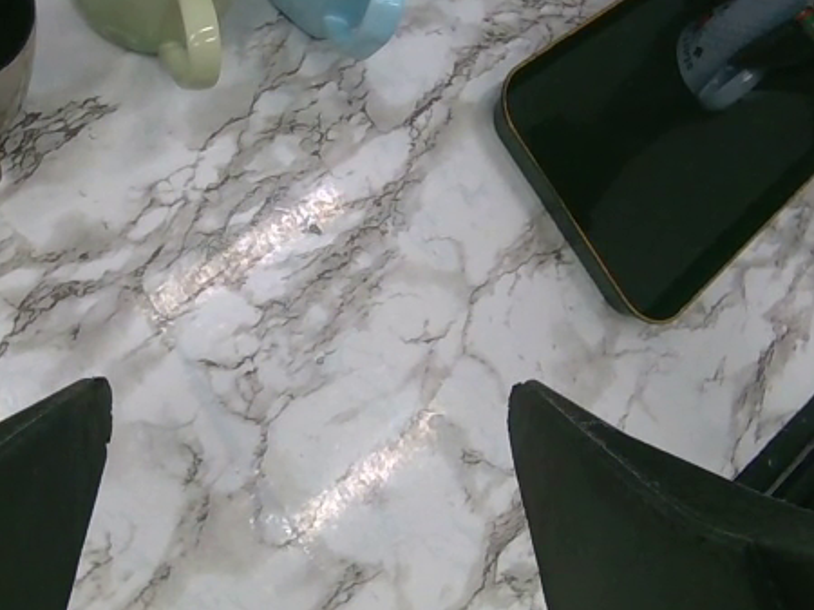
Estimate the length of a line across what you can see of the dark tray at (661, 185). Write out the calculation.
Real size ≈ 18.6 cm
Edge pixels: (612, 5), (757, 230)
Size in pixels = √((757 - 612)² + (230 - 5)²) = 268 px
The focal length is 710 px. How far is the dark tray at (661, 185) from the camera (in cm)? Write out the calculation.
Depth = focal length · real size / size in pixels = 710 · 18.6 / 268 = 49.3 cm
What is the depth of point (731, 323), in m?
0.482
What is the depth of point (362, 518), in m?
0.363
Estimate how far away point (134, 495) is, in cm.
32.5
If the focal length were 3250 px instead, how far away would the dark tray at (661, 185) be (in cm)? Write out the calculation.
Depth = focal length · real size / size in pixels = 3250 · 18.6 / 268 = 225.6 cm
